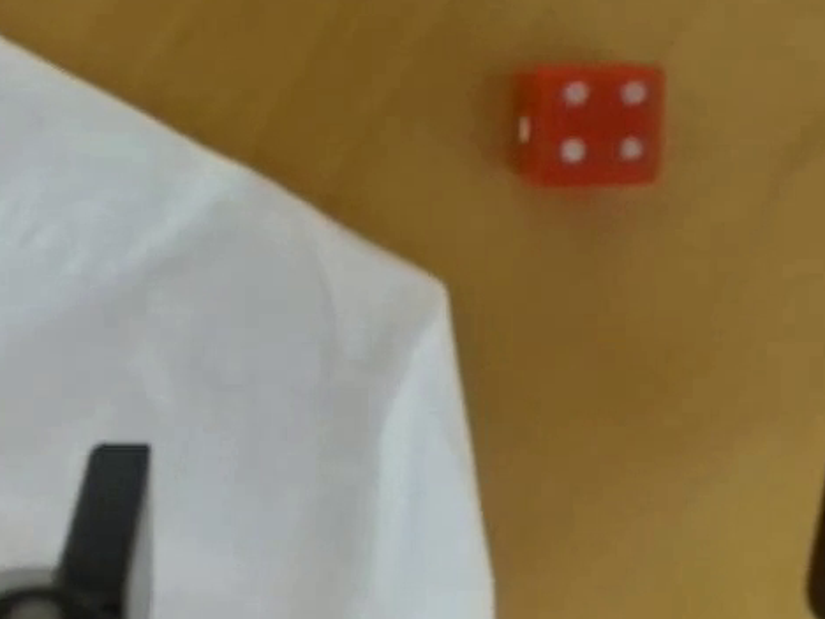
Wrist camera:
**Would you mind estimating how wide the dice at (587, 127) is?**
The dice at (587, 127) measures 0.7 in across.

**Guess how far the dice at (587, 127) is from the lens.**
In this image, the depth of the dice at (587, 127) is roughly 6.5 in.

